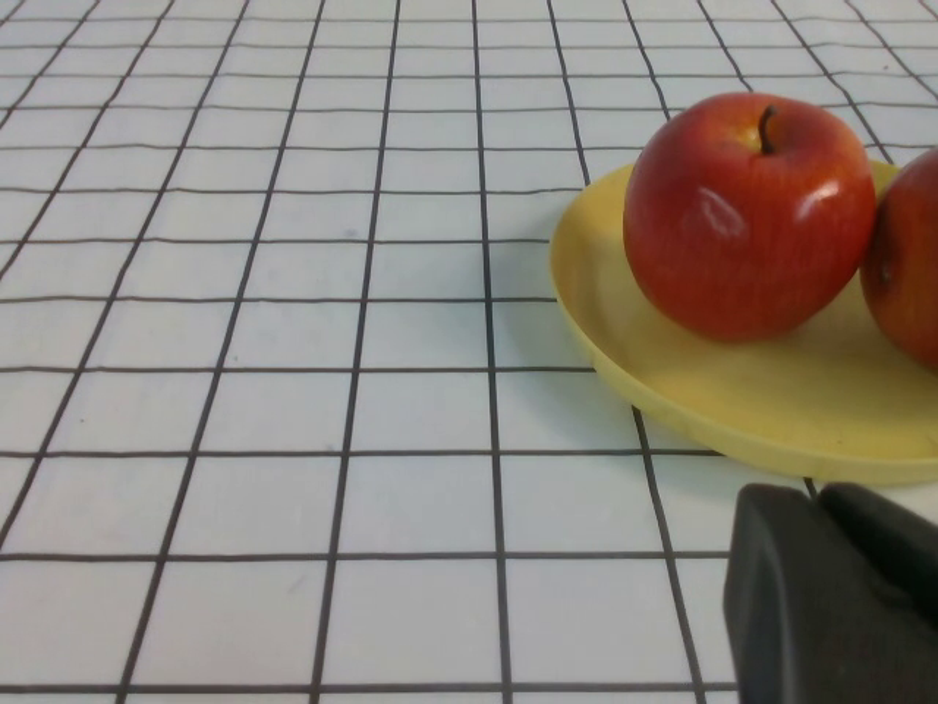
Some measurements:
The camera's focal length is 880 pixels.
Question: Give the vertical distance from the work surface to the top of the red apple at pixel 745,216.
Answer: about 78 millimeters

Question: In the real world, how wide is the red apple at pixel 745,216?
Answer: about 75 millimeters

